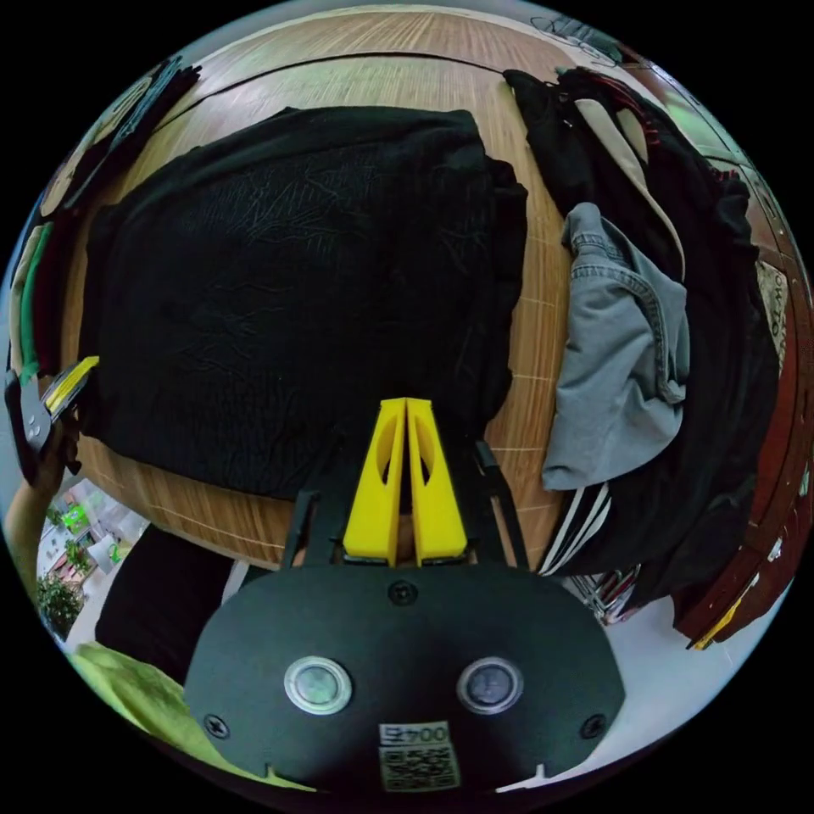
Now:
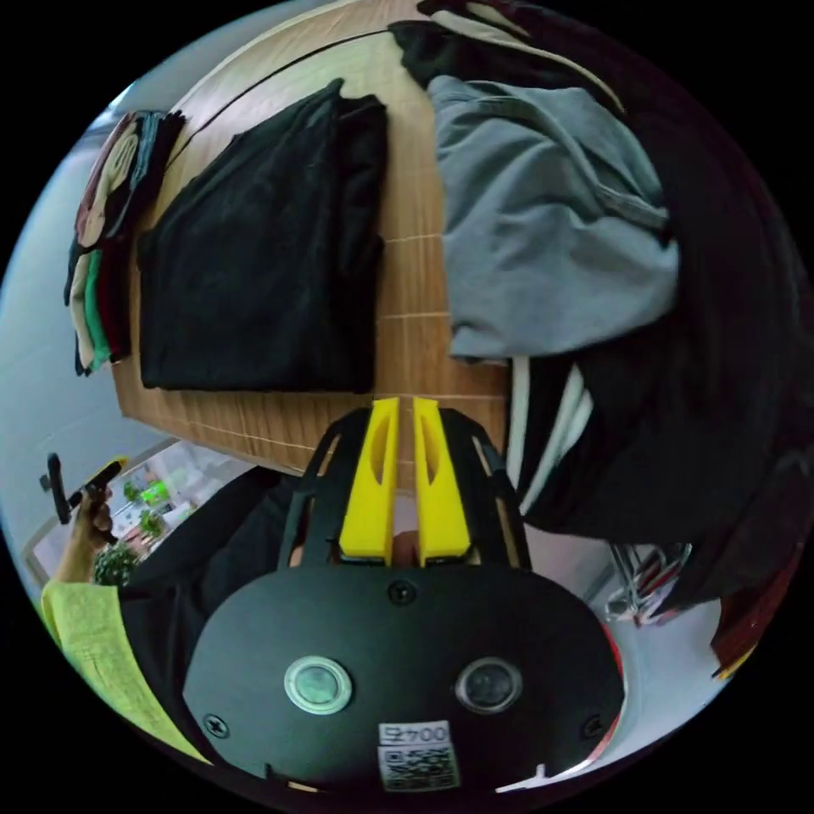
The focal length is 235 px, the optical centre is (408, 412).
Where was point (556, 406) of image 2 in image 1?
[589, 508]
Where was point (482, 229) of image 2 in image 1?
[598, 401]
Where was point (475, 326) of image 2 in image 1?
[569, 470]
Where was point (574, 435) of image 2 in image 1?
[597, 526]
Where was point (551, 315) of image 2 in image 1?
[609, 461]
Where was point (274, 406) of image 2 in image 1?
hidden
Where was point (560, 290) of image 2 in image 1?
[618, 444]
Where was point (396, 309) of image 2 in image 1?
[501, 443]
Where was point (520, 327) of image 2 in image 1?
[595, 472]
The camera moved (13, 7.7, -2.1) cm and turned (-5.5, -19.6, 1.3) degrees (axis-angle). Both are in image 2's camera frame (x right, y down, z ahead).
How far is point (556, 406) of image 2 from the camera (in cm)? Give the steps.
Same point in image 1: (589, 508)
Lens distortion: too large to triangulate
Depth by eye ~ 13.6 cm
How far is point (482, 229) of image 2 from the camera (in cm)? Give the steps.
Same point in image 1: (598, 401)
Lens distortion: too large to triangulate
Depth by eye ~ 9.8 cm
